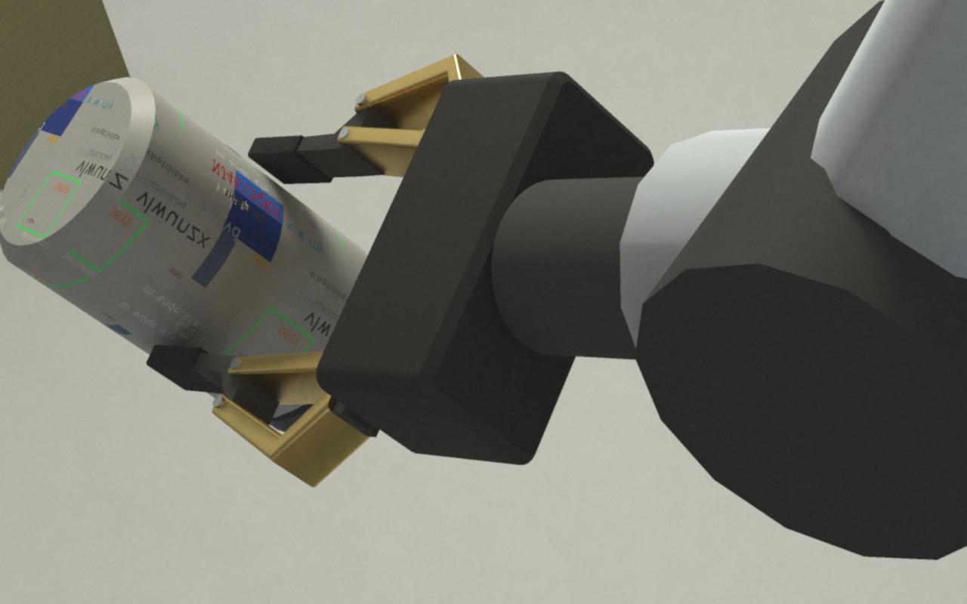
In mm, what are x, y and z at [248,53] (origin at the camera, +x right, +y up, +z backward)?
(-327, 347, -3027)

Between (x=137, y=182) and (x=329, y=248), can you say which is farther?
(x=329, y=248)

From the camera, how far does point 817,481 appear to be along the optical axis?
0.580 metres

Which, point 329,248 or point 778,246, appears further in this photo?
point 329,248

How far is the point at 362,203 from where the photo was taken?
2763 mm

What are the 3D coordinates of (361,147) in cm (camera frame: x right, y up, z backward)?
(-4.4, 5.6, -78.8)

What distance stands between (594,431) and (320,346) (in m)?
1.614

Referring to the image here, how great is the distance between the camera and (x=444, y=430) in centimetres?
69.0

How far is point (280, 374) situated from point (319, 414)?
0.034 meters

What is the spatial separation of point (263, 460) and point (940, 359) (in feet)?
6.565

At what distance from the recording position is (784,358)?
0.551 metres

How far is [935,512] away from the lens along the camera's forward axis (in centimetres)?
56.1

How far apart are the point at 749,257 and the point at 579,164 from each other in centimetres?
17.6

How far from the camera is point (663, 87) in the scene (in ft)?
9.259

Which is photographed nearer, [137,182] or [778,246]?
[778,246]

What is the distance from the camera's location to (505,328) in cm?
68.3

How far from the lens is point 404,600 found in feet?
7.555

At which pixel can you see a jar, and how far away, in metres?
(172, 232), 0.779 metres
